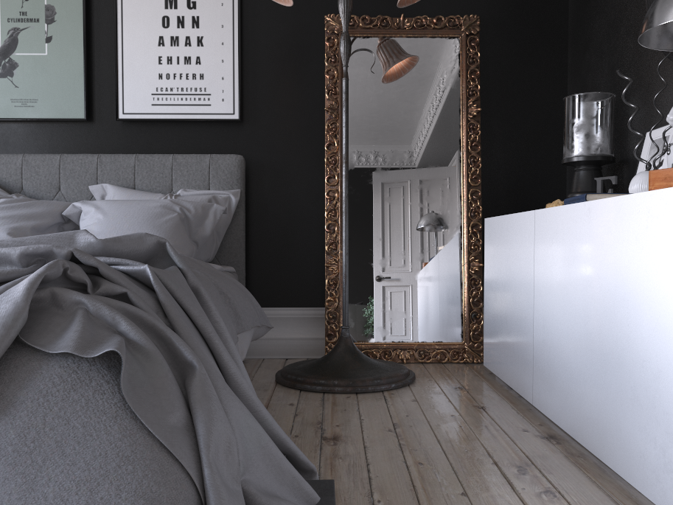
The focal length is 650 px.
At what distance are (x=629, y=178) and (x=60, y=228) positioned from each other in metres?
3.11

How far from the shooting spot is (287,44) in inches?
166

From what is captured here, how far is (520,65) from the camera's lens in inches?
166

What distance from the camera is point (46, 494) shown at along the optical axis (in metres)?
1.31

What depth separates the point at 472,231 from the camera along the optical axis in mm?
4075

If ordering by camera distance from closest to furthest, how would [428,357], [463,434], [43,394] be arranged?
[43,394] → [463,434] → [428,357]

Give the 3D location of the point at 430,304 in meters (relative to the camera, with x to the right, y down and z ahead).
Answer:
(0.58, 0.32, 4.06)

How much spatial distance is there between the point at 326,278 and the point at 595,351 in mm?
2136

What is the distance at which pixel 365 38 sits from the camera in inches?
165

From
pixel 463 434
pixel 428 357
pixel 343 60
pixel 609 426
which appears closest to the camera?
pixel 609 426

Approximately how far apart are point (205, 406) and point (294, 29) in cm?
321

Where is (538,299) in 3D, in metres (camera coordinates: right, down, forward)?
(0.85, 0.20, 2.72)

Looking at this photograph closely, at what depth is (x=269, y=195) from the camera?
4.23 m

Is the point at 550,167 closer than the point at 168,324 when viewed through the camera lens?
No

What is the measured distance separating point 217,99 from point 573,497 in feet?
10.5

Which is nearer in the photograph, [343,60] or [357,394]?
[357,394]

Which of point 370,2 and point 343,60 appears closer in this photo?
point 343,60

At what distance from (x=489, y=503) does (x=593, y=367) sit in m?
0.61

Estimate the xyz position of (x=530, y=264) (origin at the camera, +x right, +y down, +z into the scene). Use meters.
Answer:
(0.84, 0.05, 2.84)

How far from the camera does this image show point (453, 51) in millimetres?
4179

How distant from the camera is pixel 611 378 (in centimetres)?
200

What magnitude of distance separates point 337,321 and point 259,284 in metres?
0.59

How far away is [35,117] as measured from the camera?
13.7 feet
